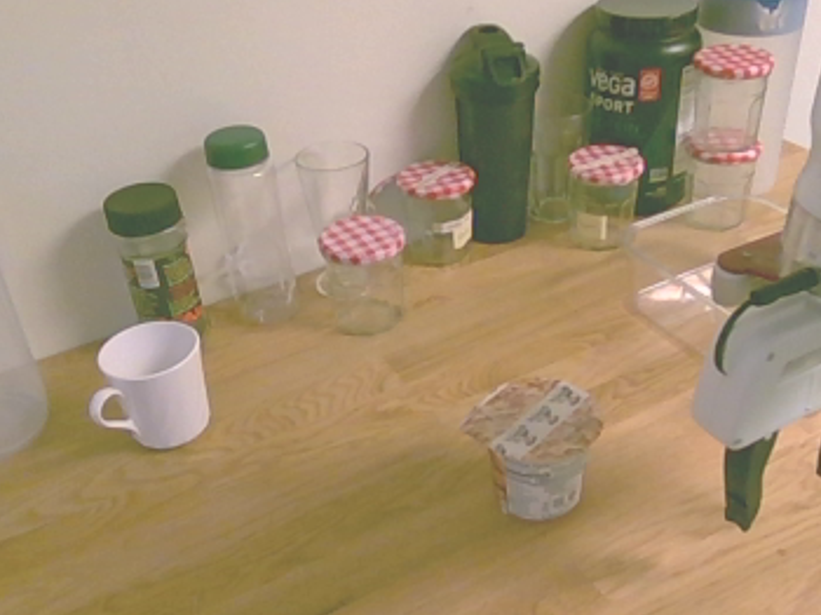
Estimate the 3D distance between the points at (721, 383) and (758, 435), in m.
0.058
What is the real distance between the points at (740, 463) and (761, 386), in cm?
9.1
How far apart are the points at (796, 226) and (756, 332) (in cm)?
6.5
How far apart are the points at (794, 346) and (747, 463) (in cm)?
10.0
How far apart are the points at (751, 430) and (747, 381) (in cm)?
4.0
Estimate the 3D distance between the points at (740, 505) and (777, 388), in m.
0.117
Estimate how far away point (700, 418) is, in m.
0.534
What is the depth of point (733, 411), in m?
0.510
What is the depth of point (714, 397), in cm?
51.9
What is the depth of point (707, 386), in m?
0.522
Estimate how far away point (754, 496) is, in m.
0.585
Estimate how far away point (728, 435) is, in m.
0.519
